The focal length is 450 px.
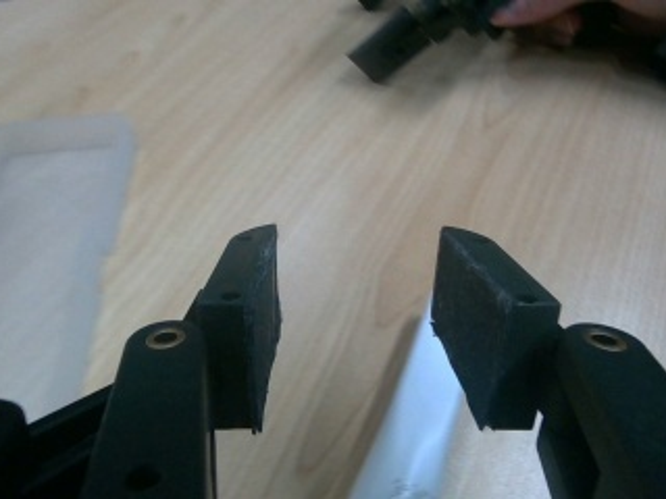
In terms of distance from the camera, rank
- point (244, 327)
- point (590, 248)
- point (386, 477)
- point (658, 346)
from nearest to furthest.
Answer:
point (244, 327) → point (386, 477) → point (658, 346) → point (590, 248)

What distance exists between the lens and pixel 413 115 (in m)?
0.243

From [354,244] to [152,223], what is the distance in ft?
0.306

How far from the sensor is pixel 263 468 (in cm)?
14.7

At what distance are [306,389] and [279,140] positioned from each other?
0.430 feet

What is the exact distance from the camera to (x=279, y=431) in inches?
6.03

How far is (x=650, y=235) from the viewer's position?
0.198m

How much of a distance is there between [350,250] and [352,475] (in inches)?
3.44

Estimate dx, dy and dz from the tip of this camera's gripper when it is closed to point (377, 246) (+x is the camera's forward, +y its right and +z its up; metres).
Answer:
(0.082, 0.013, 0.008)

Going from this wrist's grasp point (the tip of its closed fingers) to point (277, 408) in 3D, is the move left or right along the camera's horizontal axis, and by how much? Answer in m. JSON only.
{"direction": "left", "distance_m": 0.025}

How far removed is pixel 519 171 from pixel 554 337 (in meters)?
0.163

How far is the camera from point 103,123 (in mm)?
244

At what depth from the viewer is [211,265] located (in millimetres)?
191

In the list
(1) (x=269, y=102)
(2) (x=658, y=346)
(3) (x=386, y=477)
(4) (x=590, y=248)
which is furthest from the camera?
(1) (x=269, y=102)

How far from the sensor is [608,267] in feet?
0.623

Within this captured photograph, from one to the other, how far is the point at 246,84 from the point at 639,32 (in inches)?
8.63

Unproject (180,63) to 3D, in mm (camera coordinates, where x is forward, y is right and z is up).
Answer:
(276, -96, 116)

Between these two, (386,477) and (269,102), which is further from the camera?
(269,102)

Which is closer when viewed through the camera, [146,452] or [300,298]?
[146,452]

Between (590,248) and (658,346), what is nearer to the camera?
(658,346)

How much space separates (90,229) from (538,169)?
21.3cm

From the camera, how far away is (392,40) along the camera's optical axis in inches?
9.21

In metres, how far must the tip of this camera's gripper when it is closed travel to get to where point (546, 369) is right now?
0.049

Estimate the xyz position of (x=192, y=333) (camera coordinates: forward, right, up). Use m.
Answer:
(0.072, -0.023, -0.014)

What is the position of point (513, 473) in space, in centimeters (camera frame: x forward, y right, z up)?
(14.5, 5.7, -7.1)

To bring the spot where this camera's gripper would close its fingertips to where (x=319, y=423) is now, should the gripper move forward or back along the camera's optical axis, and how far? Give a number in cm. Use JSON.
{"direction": "forward", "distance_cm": 4.2}

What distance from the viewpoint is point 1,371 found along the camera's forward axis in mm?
166
